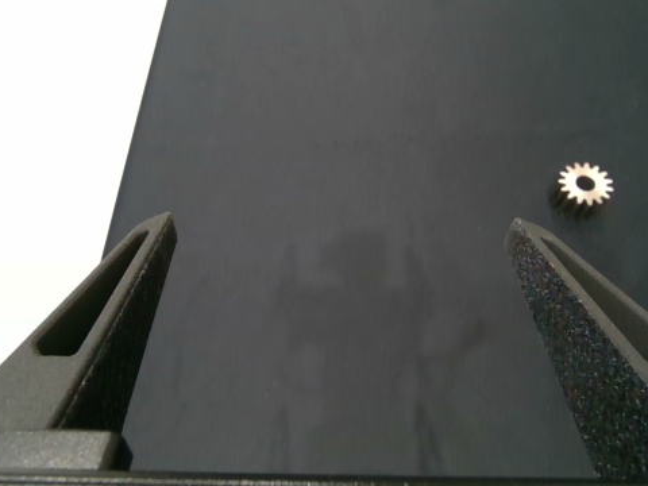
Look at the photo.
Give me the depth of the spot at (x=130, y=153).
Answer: Roughly 47.2 cm.
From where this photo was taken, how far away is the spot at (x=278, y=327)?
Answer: Roughly 37.5 cm.
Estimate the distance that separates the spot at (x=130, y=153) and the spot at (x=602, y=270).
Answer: Roughly 47.2 cm.
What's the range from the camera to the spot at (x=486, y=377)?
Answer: Roughly 34.3 cm.
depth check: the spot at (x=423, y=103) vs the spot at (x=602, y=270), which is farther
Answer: The spot at (x=423, y=103).
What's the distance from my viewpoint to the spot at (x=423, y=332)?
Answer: Roughly 36.2 cm.
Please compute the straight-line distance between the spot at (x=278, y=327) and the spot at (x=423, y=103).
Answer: Roughly 27.8 cm.
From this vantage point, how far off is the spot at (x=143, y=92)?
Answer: Roughly 51.1 cm.
